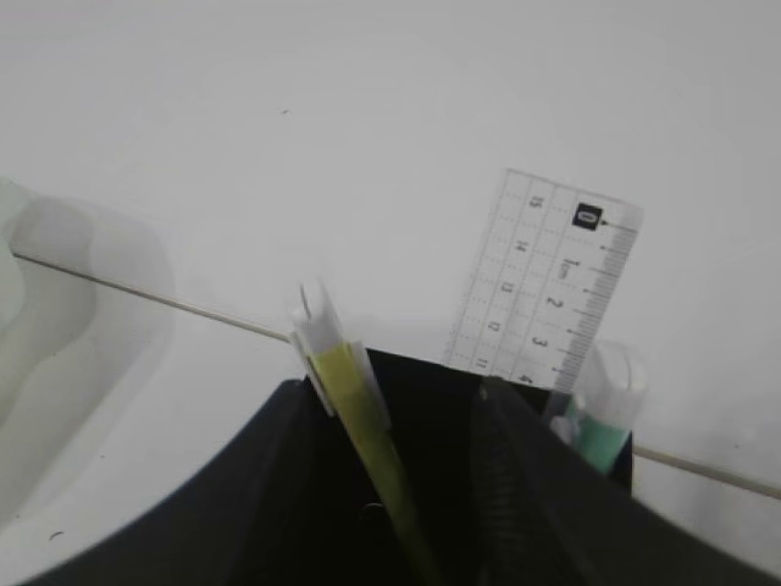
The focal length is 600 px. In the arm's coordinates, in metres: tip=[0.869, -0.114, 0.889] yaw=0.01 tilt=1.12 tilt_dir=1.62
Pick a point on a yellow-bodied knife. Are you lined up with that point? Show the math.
Yellow-bodied knife: pixel (363, 416)
Spot straight below the gripper: (398, 465)
Offset right in the image ≈ -0.007 m
Offset up in the image ≈ 0.005 m
Image right, in the arm's axes = (cos(yaw), sin(yaw)) = (cos(0.01), sin(0.01)) = (1.000, 0.010)
Image up, in the arm's axes = (-sin(yaw), cos(yaw)) = (-0.010, 1.000)
Move = offset right · image right + offset up · image up = -0.007 · (1.000, 0.010) + 0.005 · (-0.010, 1.000) = (-0.007, 0.005) m
New position = tip + move = (0.869, -0.114) + (-0.007, 0.005) = (0.862, -0.109) m
Distance to move = √((-0.007)² + 0.005²) = 0.009 m
Lined up (within 0.02 m)? 0.009 < 0.02, so yes
